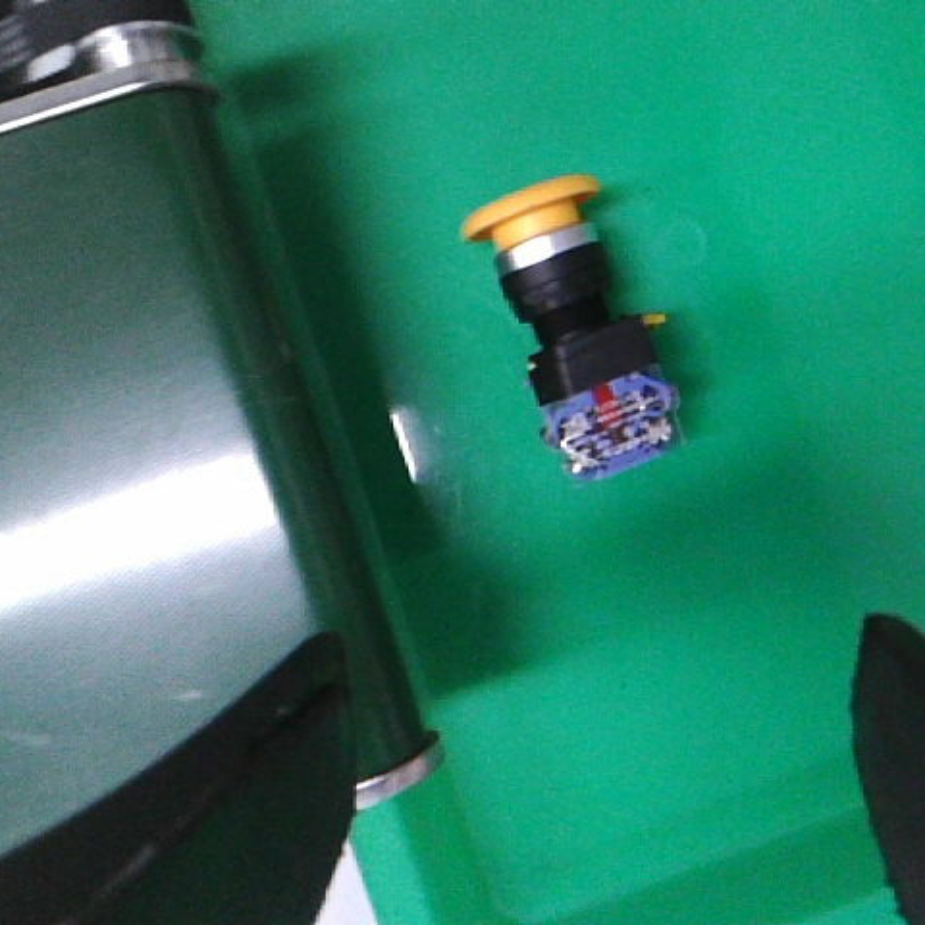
Operator: closer to the fingertips — the button at (569, 328) or the green tray at (912, 290)?
Robot: the button
Operator: which direction does the button at (569, 328) need to be dragged to reach the belt roller at (122, 426), right or left?
Robot: left
Operator: Would going 21cm forward take the gripper's fingertips beyond the belt roller at (122, 426)? Return a boolean.
Robot: true
